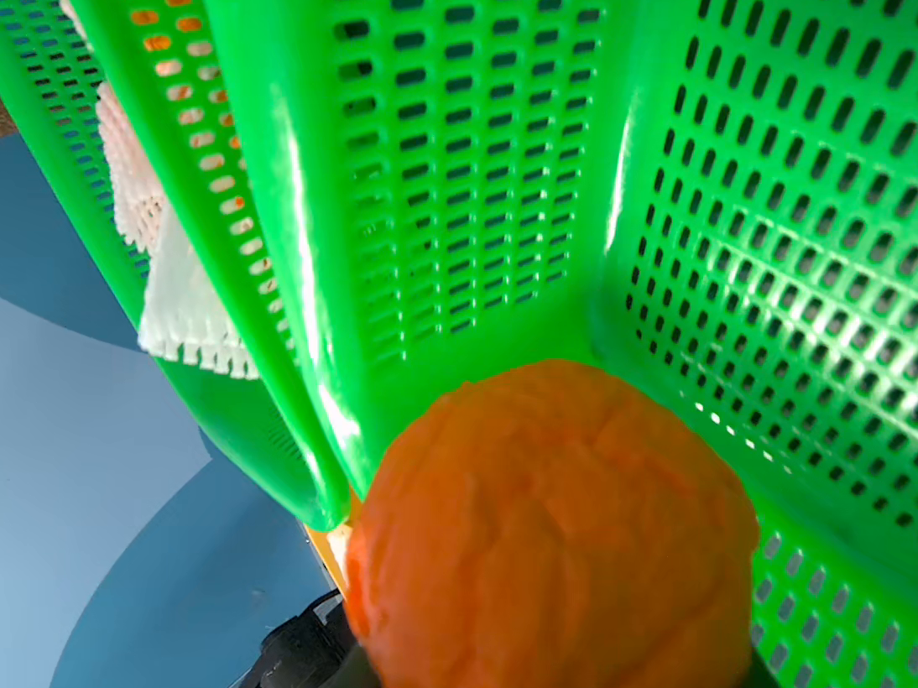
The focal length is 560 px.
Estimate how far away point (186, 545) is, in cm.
78.9
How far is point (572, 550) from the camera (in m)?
0.072
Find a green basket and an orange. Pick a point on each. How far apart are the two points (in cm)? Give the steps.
Green basket: at (858, 130), depth ≈ 12.4 cm
Orange: at (550, 553), depth ≈ 7.2 cm
Difference across the image ≈ 9.4 cm
Depth difference = 12.4 - 7.2 = 5.2 cm
Total distance = √(difference across the image² + depth difference²) = √(9.4² + 5.2²) = 10.7 cm
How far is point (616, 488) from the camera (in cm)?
7.7
